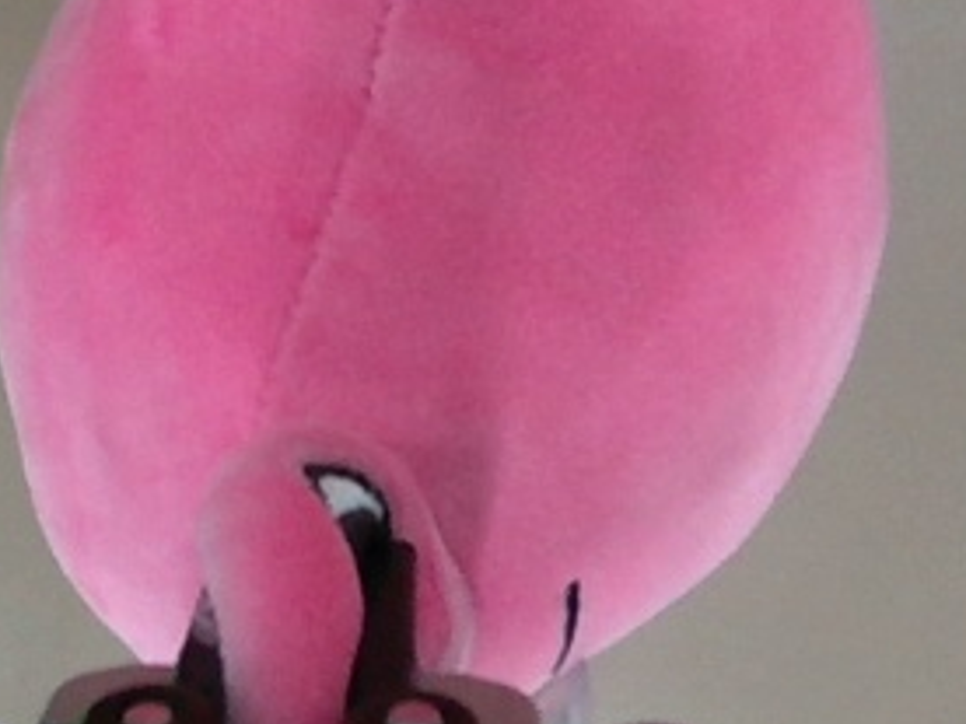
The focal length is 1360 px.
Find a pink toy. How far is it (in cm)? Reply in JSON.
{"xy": [446, 152], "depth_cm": 17.3}
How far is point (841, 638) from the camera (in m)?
0.835
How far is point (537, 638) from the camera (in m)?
0.162
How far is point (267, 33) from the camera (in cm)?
18.1
